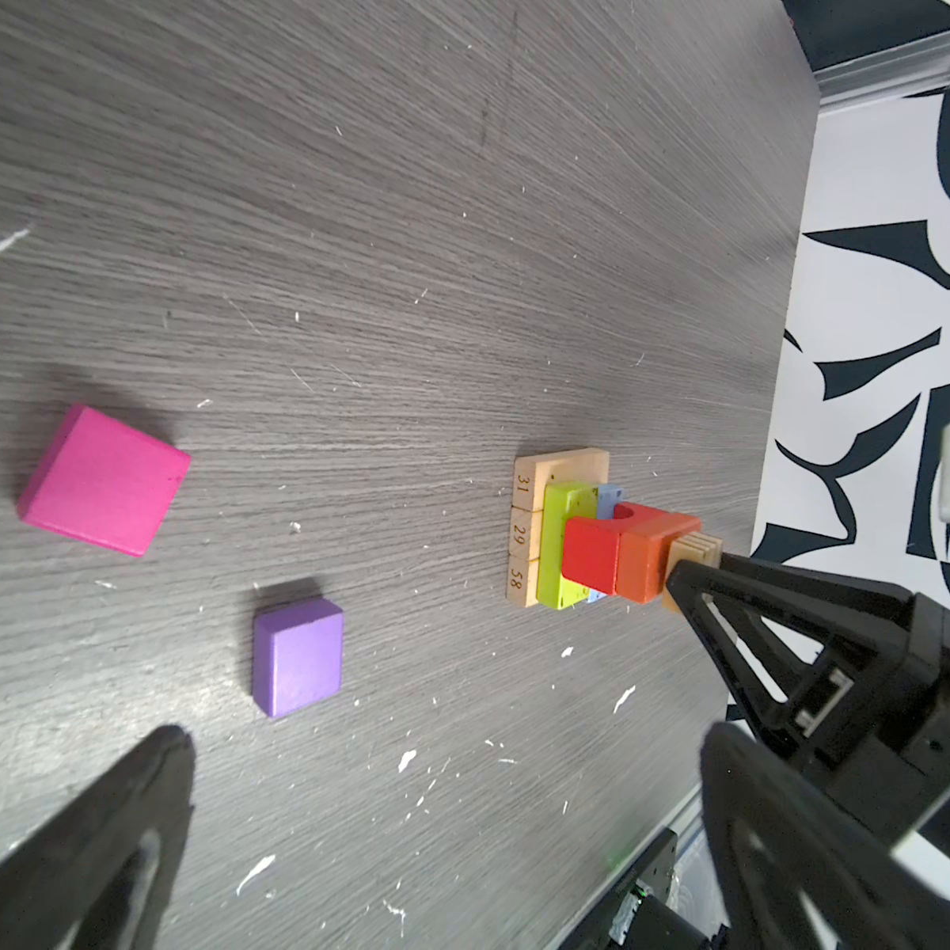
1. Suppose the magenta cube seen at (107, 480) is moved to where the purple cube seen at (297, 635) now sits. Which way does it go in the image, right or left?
right
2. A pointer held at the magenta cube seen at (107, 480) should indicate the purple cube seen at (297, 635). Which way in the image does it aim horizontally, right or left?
right
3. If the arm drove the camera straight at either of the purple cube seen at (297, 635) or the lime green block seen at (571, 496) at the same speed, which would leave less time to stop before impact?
the purple cube
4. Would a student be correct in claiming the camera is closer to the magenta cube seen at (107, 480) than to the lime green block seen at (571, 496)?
yes
